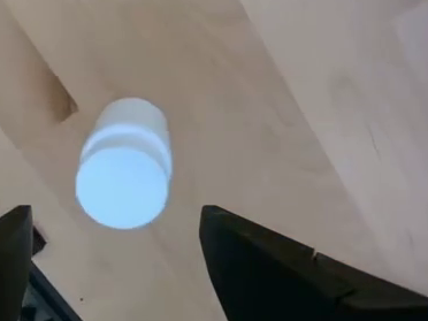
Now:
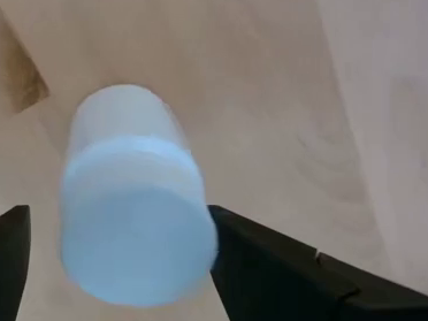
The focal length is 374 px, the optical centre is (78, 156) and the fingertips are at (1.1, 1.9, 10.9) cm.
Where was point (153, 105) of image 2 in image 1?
[147, 109]
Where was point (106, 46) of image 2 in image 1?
[114, 73]
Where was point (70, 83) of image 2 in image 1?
[92, 100]
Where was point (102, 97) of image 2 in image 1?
[113, 107]
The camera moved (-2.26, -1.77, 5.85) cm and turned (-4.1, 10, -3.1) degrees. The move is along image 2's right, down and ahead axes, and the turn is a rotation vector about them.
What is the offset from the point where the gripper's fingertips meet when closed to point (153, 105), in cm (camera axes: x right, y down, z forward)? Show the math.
In image 1: (147, 109)
Lens distortion: small
With the camera's turn undone = (147, 109) rotated by (4.1, -10, 3.1) degrees = (84, 85)
Disparity in x = 84 - 153 = -69 px
Pixels from centre = 84 - 78 = 6 px
Depth = (focal length * move right - pixels from centre * move ahead) / disparity = (374 * (-2.26) - 6 * 5.85) / (-69) = (-845.24 - 35.1) / (-69) = -880.34 / (-69) = 12.8 cm
Right of the camera = (x - centre x) * depth / focal length = (153 - 78) * 12.8 / 374 = 2.6 cm
Down from the camera = (y - centre y) * depth / focal length = (105 - 156) * 12.8 / 374 = -1.7 cm
From the fingertips = (right, down, depth) - fingertips = (2.6, -1.7, 12.8) - (1.1, 1.9, 10.9) = (1.5, -3.6, 1.9) cm
If I closed now, would that point be between the fingertips? no
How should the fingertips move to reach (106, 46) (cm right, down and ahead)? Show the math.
In image 1: (114, 73)
Lens distortion: small
With the camera's turn undone = (114, 73) rotated by (4.1, -10, 3.1) degrees = (54, 45)
Disparity in x = 54 - 106 = -52 px
Pixels from centre = 54 - 78 = -24 px
Depth = (focal length * move right - pixels from centre * move ahead) / disparity = (374 * (-2.26) - (-24) * 5.85) / (-52) = (-845.24 - (-140.4)) / (-52) = -704.84 / (-52) = 13.6 cm
Right of the camera = (x - centre x) * depth / focal length = (106 - 78) * 13.6 / 374 = 1.0 cm
Down from the camera = (y - centre y) * depth / focal length = (46 - 156) * 13.6 / 374 = -4.0 cm
From the fingertips = (right, down, depth) - fingertips = (1.0, -4.0, 13.6) - (1.1, 1.9, 10.9) = (-0.1, -5.9, 2.7) cm
If I closed now, would that point be between the fingertips? no
